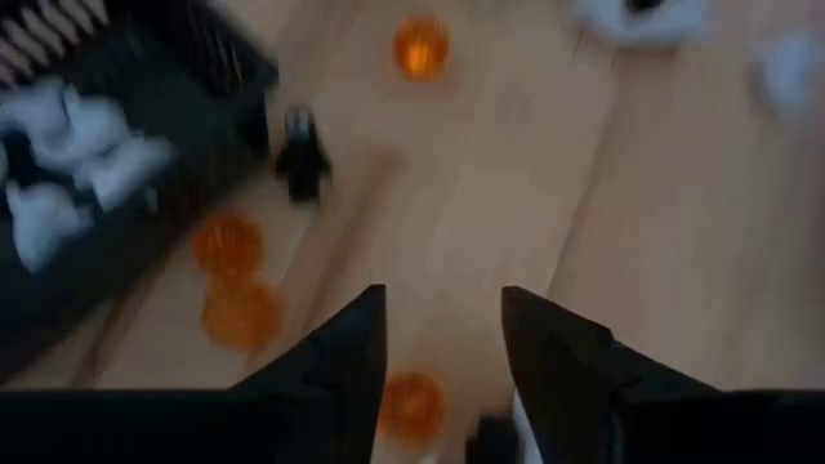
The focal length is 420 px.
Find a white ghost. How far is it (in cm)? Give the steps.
Pixel: (672, 25)
Edge pixels: (584, 23), (707, 23)
Size in pixels = 707 - 584 = 123 px
Physical size ≈ 5.5 cm
Depth = focal length * physical size / size in pixels = 420 * 5.5 / 123 = 18.8 cm
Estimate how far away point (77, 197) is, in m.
0.147
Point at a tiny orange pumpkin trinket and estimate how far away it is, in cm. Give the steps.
Pixel: (422, 36)
Edge pixels: (395, 48), (449, 48)
Size in pixels = 449 - 395 = 54 px
Physical size ≈ 2.3 cm
Depth = focal length * physical size / size in pixels = 420 * 2.3 / 54 = 17.9 cm
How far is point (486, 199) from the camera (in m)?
0.165
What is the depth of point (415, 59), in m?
0.174
